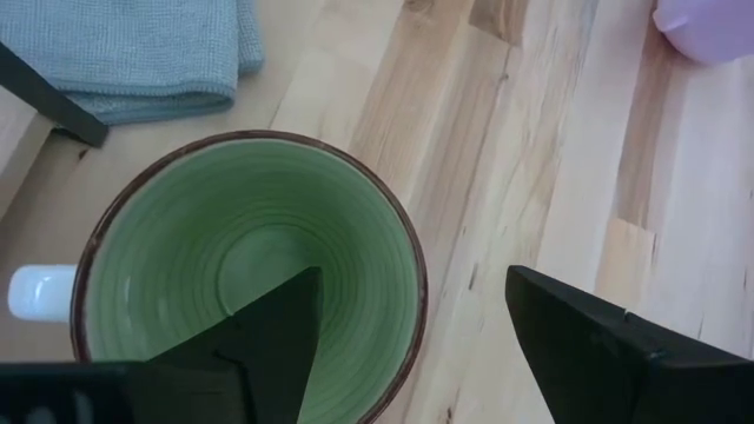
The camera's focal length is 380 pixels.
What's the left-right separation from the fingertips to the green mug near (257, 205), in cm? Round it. Left by 5 cm.
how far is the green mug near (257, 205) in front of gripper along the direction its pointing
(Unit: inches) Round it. About 1 in.
